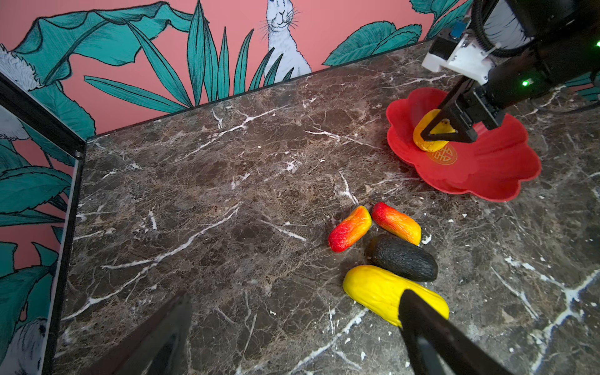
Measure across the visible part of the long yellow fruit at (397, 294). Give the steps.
True size ≈ 5.4 cm
Edges: (385, 319), (405, 279)
Apparent size = √((405 - 385)² + (319 - 279)²) = 45 px
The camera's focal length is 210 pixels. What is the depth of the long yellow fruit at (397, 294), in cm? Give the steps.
Depth = focal length · true size / apparent size = 210 · 5.4 / 45 = 25.2 cm
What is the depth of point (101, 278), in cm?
32.6
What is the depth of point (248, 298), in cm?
30.8
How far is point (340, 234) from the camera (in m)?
0.319
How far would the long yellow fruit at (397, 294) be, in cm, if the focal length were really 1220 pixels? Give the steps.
Depth = focal length · true size / apparent size = 1220 · 5.4 / 45 = 146.4 cm
